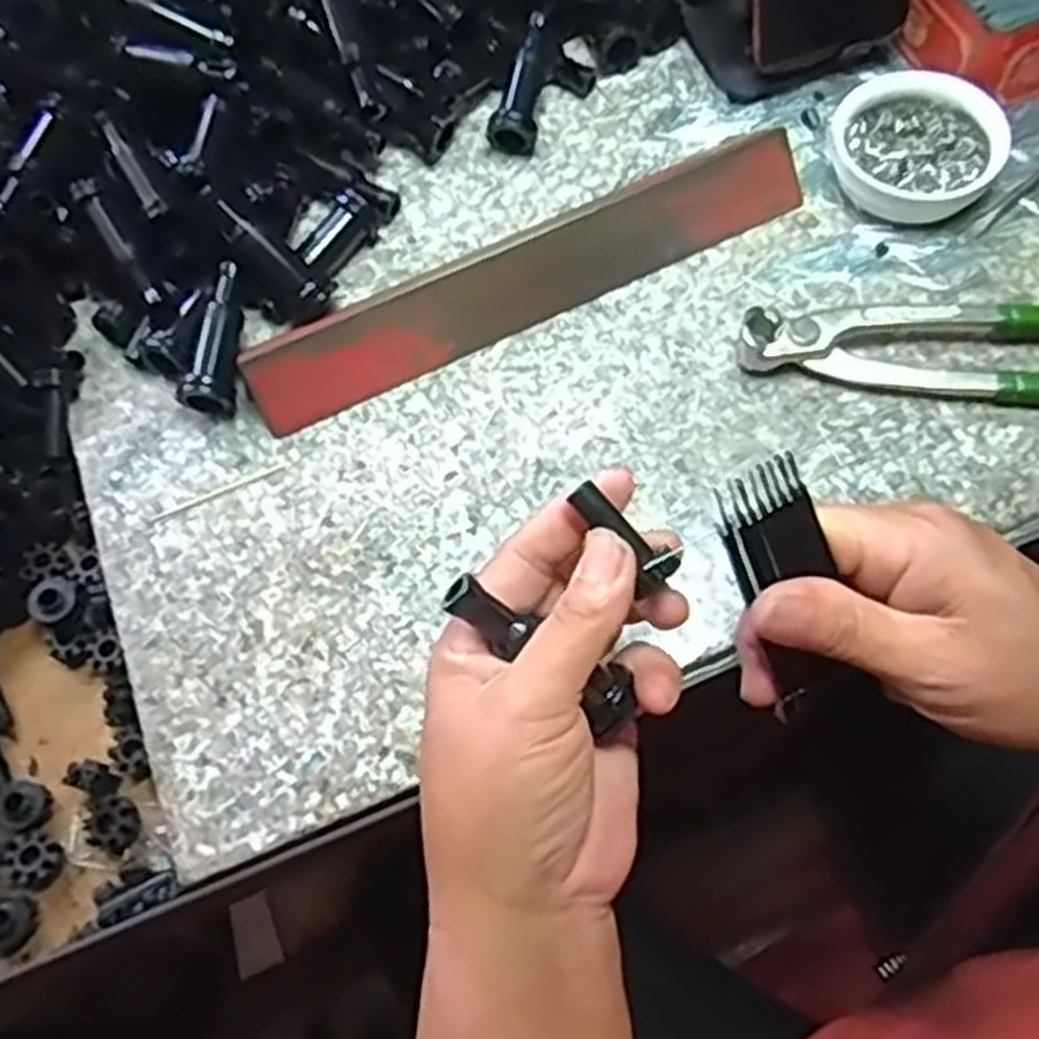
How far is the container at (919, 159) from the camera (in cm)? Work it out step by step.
Opposite edges: (827, 147), (1011, 147)
Physical size: about 8.2 cm
Size in the image = 1011 - 827 = 184 px
Focal length: about 950 px
Depth = focal length * physical size / size in the image = 950 * 8.2 / 184 = 42.3 cm
